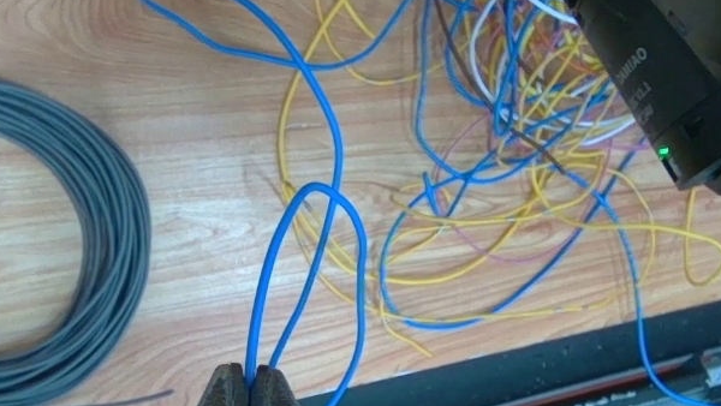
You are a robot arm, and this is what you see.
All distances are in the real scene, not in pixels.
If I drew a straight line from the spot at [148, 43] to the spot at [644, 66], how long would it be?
I get 181 mm.
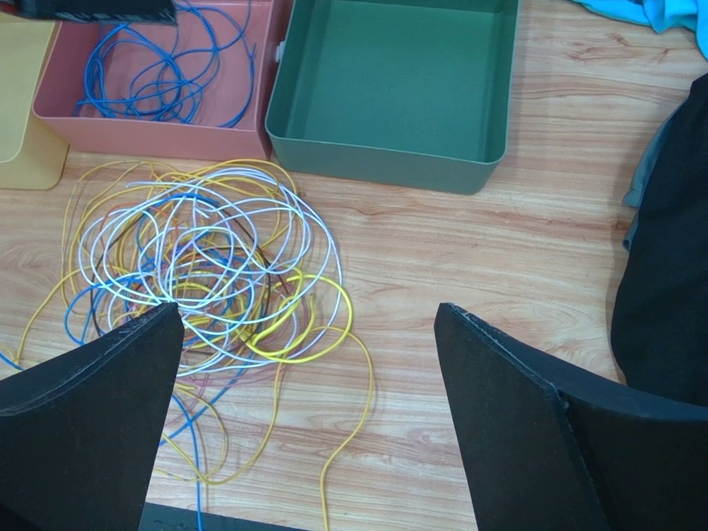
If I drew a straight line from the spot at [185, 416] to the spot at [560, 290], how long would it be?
I get 309 mm.
